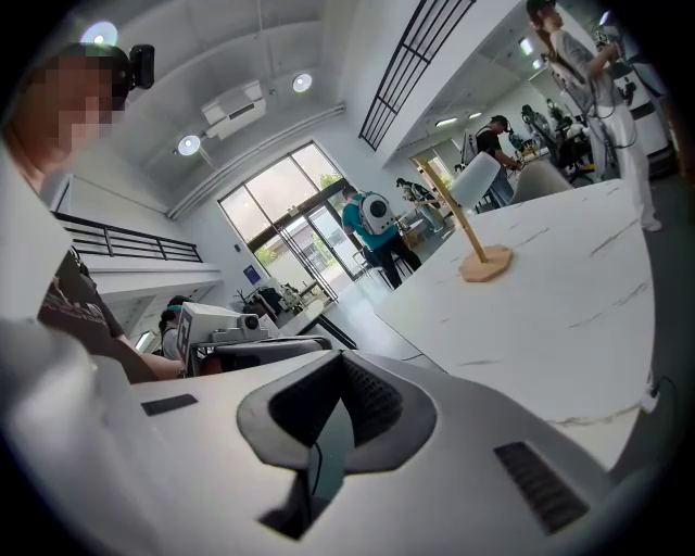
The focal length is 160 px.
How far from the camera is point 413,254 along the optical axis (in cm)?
224.2

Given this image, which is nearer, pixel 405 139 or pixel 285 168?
pixel 405 139

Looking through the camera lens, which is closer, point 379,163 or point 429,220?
point 429,220

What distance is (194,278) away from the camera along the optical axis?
293.4 cm

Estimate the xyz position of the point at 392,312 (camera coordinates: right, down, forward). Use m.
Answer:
(0.166, 0.133, 0.542)

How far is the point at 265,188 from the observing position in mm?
4055

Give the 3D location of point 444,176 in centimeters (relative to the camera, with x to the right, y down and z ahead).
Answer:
(330.8, -318.7, 447.0)

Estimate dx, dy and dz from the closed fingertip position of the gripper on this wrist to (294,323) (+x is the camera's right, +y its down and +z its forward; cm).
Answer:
(-46.3, 42.3, 140.0)

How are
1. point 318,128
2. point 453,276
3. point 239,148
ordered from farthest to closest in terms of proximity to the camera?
point 318,128, point 239,148, point 453,276

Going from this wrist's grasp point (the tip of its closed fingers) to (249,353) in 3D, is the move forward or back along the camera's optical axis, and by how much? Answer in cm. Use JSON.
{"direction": "forward", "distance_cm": 2.3}

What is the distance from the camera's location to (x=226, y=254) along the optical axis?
3.770 m

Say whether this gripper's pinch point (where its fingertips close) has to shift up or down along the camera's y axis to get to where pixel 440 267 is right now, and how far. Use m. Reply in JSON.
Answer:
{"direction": "up", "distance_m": 0.074}

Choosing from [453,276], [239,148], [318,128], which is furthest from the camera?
[318,128]

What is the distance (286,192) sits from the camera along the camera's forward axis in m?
4.181

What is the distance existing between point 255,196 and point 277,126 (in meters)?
2.064

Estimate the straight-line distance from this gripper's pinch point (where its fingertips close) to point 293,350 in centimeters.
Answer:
4.9

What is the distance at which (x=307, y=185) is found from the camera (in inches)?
169.04

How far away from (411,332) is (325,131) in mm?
5793

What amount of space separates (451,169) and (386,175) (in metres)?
2.315

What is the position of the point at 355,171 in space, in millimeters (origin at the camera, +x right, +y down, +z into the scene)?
(335, -2943, 4293)

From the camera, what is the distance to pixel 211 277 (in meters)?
3.422

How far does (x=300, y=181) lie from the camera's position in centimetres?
424.4

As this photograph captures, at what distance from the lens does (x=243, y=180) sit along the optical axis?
3858 millimetres

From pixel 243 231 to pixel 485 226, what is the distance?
4827 mm

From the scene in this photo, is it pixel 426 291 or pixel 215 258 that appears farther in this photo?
pixel 215 258

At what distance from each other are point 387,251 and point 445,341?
1.958 metres

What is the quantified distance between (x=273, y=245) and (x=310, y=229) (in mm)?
1087
